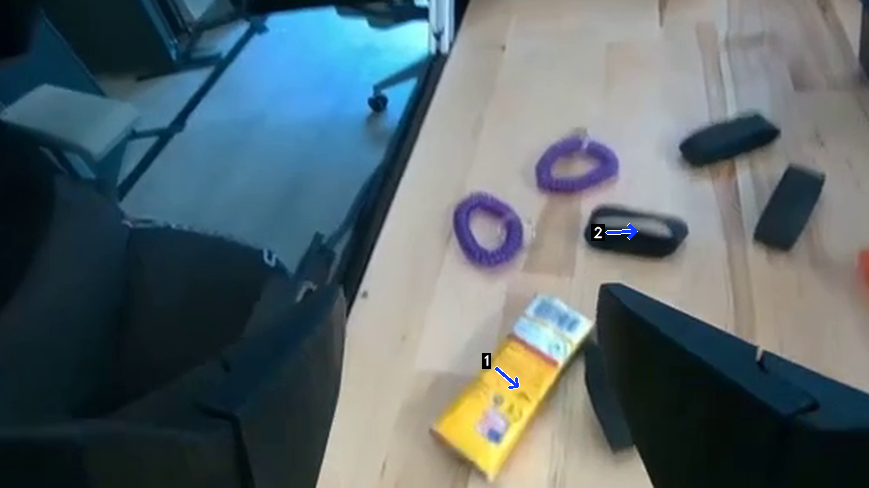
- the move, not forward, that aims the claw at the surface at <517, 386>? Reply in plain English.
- Adjust 3.2 cm right and 12.0 cm down.
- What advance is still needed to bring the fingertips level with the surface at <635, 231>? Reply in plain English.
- About 19.6 cm.
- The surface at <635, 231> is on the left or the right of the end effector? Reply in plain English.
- Right!
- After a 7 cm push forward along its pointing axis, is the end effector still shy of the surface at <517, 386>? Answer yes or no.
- yes
